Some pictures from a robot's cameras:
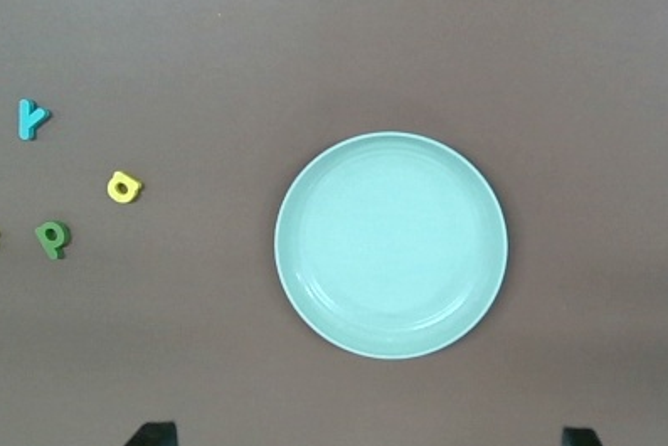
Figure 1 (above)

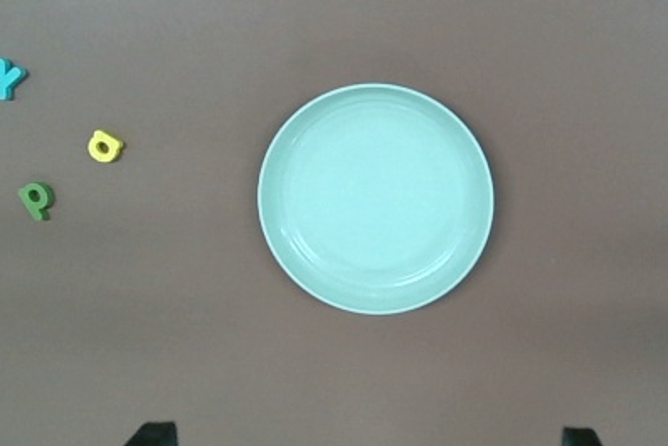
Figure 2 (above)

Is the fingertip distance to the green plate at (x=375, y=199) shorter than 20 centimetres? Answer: nope
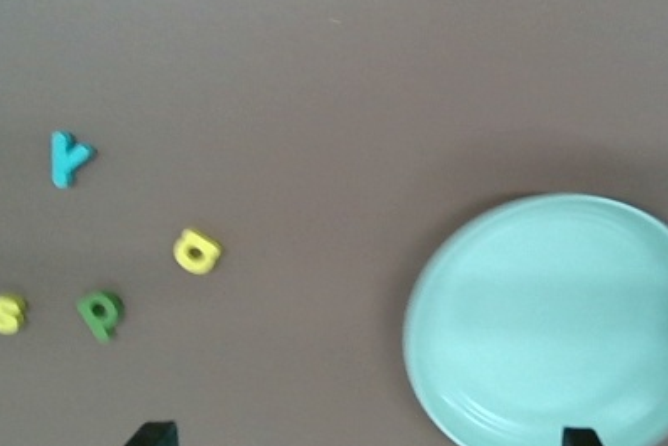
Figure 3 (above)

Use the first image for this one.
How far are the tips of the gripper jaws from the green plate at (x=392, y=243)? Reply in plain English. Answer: roughly 41 centimetres
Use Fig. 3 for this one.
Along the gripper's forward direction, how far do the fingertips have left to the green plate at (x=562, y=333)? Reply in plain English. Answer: Approximately 27 centimetres.
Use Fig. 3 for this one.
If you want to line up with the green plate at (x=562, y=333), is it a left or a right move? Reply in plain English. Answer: Easy: right.
